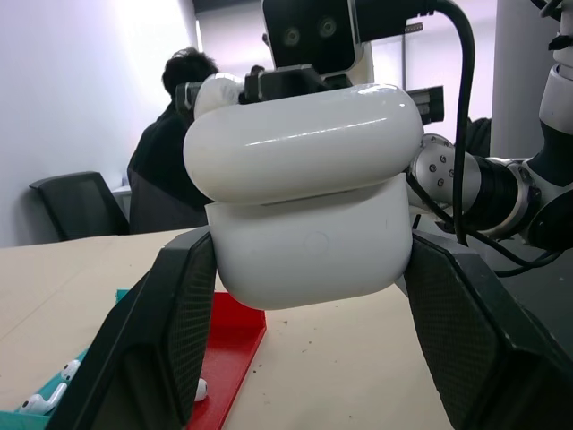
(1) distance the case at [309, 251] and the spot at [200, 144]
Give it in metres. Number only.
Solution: 0.035
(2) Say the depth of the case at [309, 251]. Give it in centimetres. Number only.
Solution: 8.5
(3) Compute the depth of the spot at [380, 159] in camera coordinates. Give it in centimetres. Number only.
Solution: 7.7
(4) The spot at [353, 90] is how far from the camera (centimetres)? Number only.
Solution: 8.2
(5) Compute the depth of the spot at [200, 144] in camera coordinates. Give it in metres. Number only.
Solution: 0.078
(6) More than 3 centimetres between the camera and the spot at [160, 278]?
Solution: Yes
